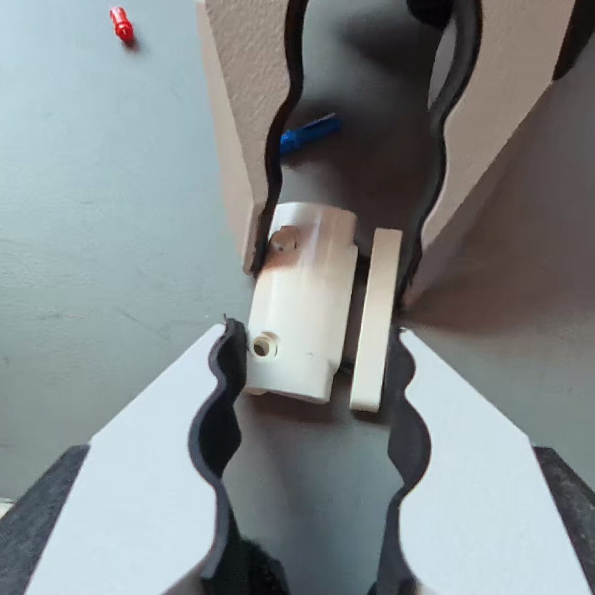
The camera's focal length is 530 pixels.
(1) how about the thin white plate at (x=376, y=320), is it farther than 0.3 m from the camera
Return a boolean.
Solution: false
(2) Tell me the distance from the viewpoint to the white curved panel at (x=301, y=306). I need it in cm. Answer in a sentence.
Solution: The camera is separated from the white curved panel at (x=301, y=306) by 14.8 cm.
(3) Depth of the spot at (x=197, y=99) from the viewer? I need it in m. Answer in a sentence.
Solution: Measured from the camera, the spot at (x=197, y=99) is 0.185 m away.
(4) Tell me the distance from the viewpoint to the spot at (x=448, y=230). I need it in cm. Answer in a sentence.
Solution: The spot at (x=448, y=230) appears at a camera distance of 14.1 cm.
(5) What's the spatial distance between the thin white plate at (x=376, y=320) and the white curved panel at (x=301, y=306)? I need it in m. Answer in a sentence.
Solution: The thin white plate at (x=376, y=320) and the white curved panel at (x=301, y=306) sit about 0.022 m from each other.
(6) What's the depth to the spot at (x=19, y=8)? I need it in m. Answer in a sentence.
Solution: The spot at (x=19, y=8) lies at roughly 0.197 m from the camera.
